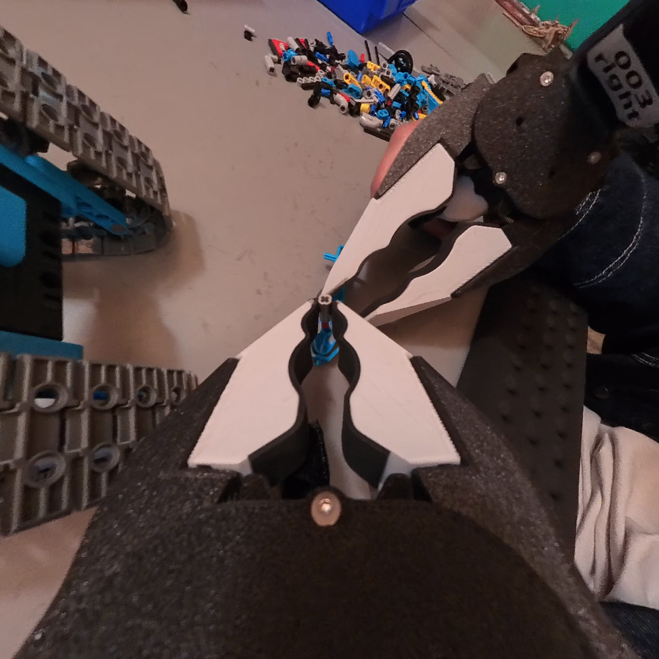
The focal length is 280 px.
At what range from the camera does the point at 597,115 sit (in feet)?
0.43

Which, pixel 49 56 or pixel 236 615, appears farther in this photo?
pixel 49 56

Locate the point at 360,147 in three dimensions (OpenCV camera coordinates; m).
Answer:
(0.031, -0.178, 0.271)

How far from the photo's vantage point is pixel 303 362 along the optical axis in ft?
0.33

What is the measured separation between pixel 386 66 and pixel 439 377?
0.38 metres

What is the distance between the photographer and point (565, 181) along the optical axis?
0.14 metres

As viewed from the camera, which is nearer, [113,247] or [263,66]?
[113,247]

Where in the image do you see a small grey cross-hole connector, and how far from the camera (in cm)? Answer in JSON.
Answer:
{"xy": [325, 299], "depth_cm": 14.1}

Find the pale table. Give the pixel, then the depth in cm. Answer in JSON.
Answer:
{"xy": [231, 178], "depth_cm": 20.1}

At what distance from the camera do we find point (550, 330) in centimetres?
23.1

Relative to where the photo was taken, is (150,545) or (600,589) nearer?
(150,545)

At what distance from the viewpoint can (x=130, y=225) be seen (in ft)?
0.48

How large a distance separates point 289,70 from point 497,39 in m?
0.66

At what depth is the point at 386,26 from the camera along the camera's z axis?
1.344 feet

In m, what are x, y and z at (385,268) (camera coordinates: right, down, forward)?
(0.045, -0.049, 0.221)

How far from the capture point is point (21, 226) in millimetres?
79

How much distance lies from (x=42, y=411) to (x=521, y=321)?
275mm

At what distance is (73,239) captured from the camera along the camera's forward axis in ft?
0.47

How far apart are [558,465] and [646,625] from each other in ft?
0.27

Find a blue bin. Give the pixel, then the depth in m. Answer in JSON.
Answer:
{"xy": [367, 10], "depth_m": 0.345}
